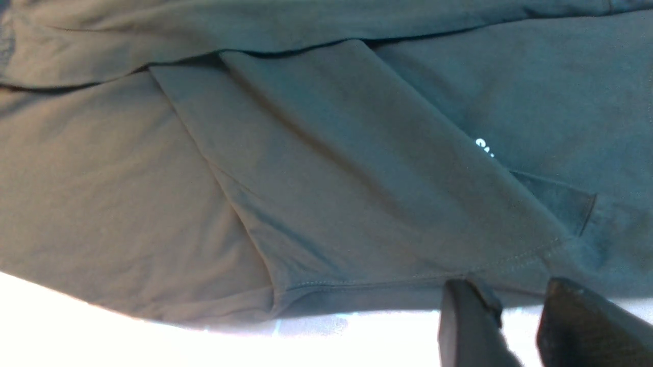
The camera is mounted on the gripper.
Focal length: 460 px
- the spot at pixel x=71, y=223 z distance from camera (millimeters): 362
- camera depth of the spot at pixel x=207, y=214 (millimeters): 341
- viewer distance to the spot at pixel x=383, y=317 (millimeters): 296
